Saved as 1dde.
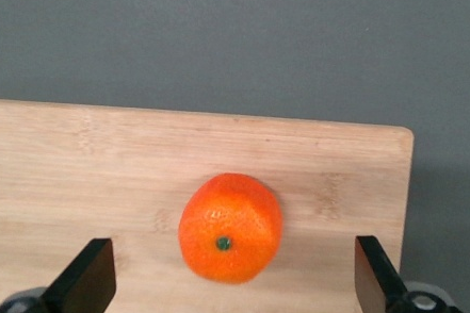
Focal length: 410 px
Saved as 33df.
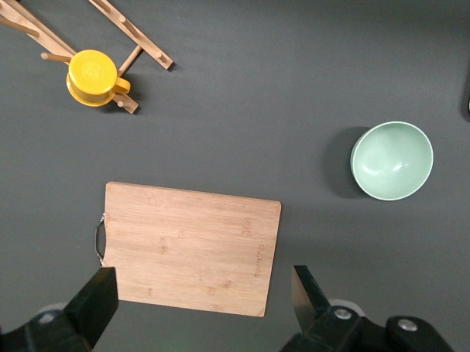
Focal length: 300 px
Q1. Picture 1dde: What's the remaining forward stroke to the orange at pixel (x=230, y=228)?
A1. 8.8 centimetres along the approach axis.

